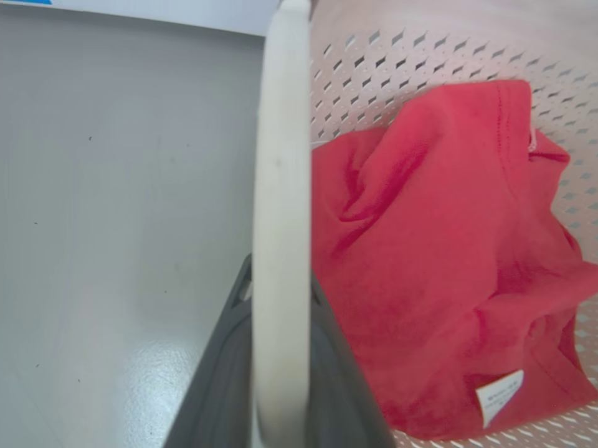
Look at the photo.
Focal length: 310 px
The range from the camera to point (x=474, y=159) is 6.2 inches.
From the viewpoint of this photo, point (x=554, y=141) is 8.3 inches away.
The depth of point (x=498, y=230) is 6.1 inches.
Along the camera's viewing axis, point (x=417, y=140) is 6.3 inches out.
The distance between the lens and point (x=374, y=144) is 7.0 inches.
